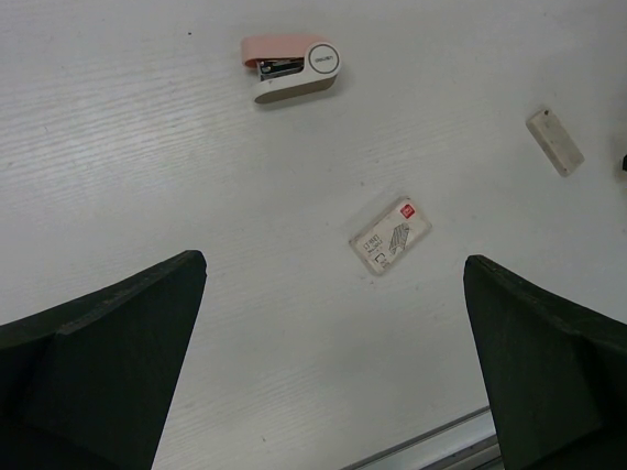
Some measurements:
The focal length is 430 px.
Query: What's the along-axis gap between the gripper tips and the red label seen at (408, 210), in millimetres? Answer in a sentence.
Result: The red label seen at (408, 210) lies ahead of the gripper tips, along the gripper axis, by 116 millimetres.
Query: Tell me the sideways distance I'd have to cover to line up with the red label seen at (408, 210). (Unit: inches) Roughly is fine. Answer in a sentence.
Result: The off-center distance of the red label seen at (408, 210) from the gripper centerline is 2 inches to the right.
